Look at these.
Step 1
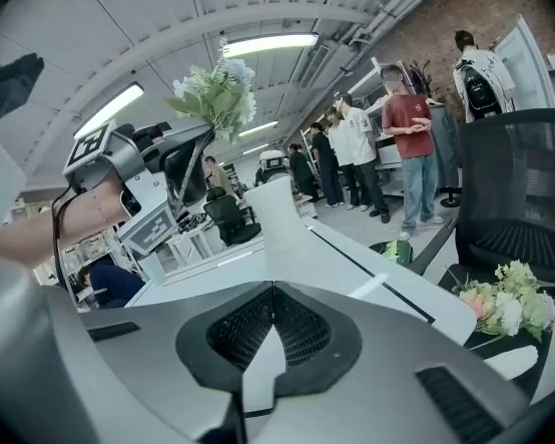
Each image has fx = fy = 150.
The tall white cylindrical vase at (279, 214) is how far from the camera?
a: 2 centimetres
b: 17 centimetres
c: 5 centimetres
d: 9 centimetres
b
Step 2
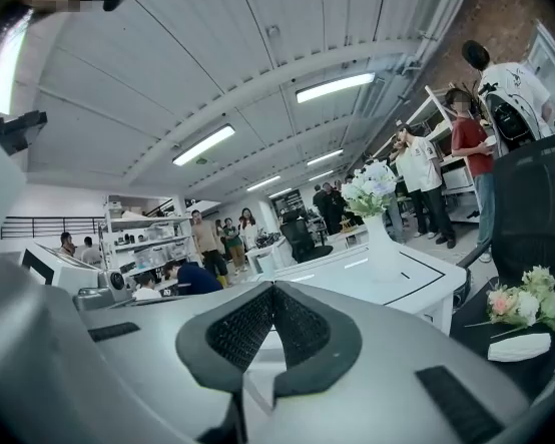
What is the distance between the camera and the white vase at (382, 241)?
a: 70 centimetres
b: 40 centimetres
b
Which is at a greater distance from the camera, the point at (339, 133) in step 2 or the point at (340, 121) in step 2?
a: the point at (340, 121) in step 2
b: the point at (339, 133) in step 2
b
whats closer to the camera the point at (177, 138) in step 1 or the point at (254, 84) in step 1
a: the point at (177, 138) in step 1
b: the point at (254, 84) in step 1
a
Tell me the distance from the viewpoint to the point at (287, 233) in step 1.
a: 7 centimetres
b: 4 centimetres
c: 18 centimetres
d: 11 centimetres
c
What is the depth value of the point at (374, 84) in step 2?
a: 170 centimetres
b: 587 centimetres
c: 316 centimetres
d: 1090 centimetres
a
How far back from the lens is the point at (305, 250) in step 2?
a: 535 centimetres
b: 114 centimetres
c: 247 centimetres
c
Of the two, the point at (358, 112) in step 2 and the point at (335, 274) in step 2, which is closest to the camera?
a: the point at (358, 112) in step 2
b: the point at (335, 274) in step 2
b
